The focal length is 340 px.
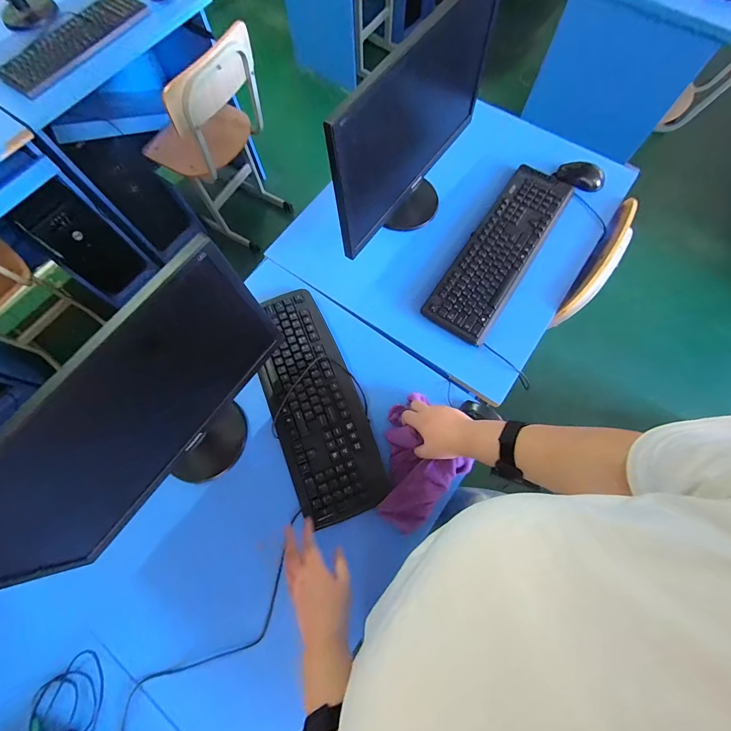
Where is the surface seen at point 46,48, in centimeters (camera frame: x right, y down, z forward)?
(-90.4, -89.9, 97.4)

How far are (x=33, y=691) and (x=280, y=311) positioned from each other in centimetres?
72.5

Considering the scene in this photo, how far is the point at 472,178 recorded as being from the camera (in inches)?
33.21

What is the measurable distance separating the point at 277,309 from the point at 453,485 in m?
0.47

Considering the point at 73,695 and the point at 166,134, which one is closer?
the point at 73,695

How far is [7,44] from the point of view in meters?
1.10

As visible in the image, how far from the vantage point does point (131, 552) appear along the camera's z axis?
58.0 centimetres

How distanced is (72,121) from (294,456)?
139.3 centimetres

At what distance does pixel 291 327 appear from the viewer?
692mm

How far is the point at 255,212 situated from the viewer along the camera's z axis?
1655mm

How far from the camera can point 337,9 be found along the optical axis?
1.81 m

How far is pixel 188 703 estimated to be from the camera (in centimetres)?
53.2

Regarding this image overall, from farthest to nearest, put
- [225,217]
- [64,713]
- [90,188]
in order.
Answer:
[225,217], [90,188], [64,713]

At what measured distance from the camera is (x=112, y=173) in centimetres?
129.5

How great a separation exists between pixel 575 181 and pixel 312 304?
2.311ft

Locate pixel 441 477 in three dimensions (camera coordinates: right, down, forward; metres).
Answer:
(0.129, 0.190, 0.579)

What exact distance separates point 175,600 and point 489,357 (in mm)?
710

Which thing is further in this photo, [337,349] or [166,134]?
[166,134]

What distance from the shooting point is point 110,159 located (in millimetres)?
1278

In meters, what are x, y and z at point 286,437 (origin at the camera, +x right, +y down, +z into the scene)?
(-0.143, 0.131, 0.622)

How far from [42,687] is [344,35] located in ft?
8.90

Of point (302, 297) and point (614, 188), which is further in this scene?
point (614, 188)

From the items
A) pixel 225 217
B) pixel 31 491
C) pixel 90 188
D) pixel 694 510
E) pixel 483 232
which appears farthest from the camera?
pixel 225 217
